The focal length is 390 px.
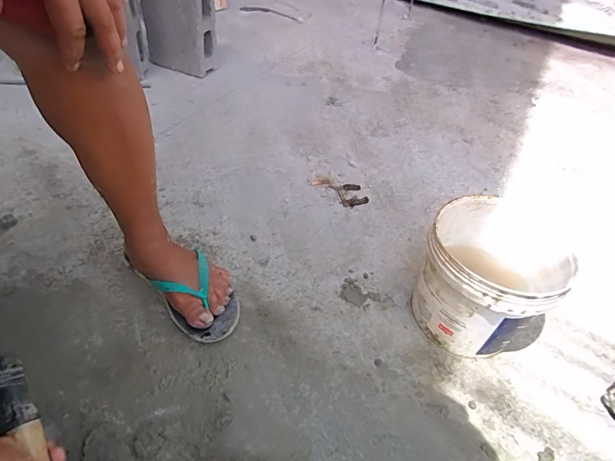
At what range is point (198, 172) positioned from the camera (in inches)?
35.36

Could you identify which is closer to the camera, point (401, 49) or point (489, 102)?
point (489, 102)

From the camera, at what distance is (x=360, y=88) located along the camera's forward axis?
1.30 meters

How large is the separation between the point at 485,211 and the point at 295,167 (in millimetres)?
462

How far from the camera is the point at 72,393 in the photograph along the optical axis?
1.719ft

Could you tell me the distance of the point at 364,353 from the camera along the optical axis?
2.003 feet

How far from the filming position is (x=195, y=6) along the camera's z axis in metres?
1.09

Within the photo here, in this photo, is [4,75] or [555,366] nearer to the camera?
[555,366]

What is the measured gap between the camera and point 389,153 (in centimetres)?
103.3

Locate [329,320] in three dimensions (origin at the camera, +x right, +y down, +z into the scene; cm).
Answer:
(3.8, 15.0, 64.9)

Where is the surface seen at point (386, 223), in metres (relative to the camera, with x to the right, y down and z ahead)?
(0.169, -0.015, 0.827)

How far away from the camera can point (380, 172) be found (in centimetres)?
96.9

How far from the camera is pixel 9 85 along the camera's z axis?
1076 mm

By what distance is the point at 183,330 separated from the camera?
601 millimetres

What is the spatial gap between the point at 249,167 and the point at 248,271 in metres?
0.32

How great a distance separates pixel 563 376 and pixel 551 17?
88.59 inches

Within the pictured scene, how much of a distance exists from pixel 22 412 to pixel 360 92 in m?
1.20

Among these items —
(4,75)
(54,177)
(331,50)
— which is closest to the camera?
(54,177)

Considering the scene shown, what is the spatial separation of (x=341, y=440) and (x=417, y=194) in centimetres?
59.0

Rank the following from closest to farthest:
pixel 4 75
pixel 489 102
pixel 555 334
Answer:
pixel 555 334, pixel 4 75, pixel 489 102

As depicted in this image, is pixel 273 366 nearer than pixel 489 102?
Yes

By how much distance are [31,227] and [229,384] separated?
1.631ft

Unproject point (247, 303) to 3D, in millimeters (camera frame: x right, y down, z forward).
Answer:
(-100, 123, 654)
